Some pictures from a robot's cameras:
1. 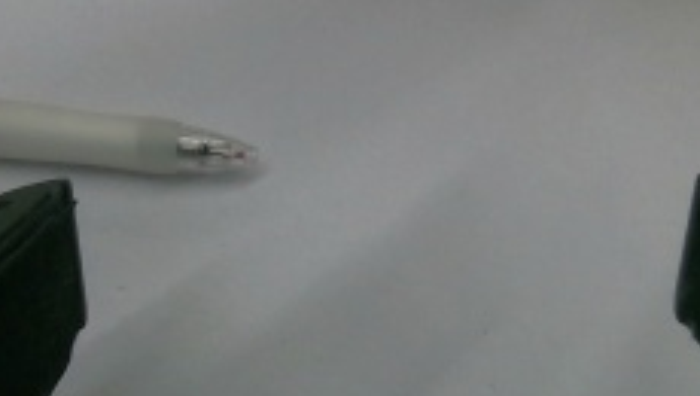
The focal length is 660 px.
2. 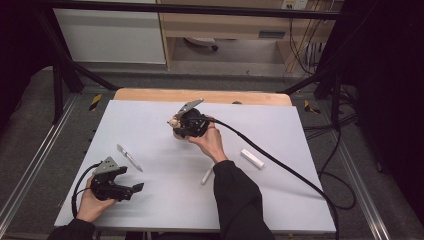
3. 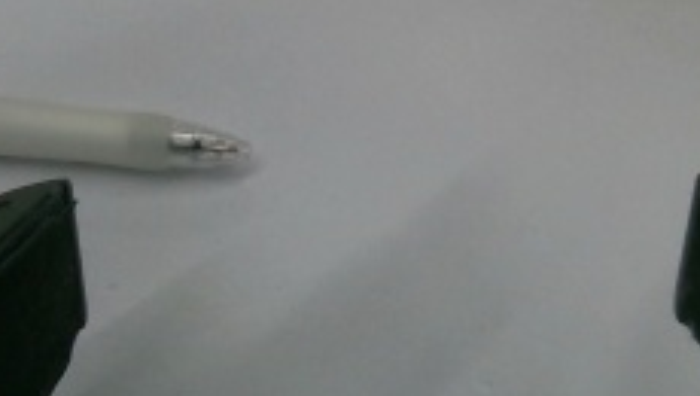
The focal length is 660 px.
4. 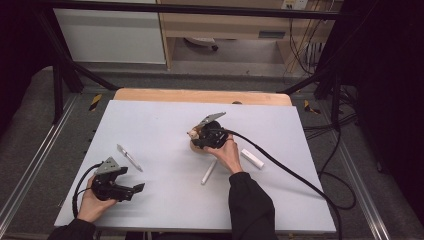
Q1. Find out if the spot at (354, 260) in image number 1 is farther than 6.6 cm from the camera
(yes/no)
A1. yes

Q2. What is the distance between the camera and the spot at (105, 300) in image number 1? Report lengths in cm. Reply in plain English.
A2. I'd say 12 cm.

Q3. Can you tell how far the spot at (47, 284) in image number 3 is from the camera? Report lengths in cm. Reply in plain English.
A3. 8 cm.

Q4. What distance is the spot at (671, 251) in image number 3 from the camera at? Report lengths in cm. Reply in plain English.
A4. Close to 15 cm.

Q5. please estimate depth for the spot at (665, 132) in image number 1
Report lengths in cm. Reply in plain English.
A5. Around 17 cm.

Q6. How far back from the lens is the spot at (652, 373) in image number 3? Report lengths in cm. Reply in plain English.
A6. The depth is 13 cm.

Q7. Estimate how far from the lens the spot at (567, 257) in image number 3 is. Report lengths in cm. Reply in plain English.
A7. Roughly 14 cm.

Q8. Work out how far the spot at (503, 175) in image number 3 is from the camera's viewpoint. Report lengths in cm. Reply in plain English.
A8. Looks like 15 cm.

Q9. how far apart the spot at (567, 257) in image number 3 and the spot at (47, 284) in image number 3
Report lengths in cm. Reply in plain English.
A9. 10 cm or so.

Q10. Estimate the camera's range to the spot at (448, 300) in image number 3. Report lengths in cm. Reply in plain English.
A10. About 13 cm.

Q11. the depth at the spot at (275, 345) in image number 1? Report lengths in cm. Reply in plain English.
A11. Depth: 12 cm.

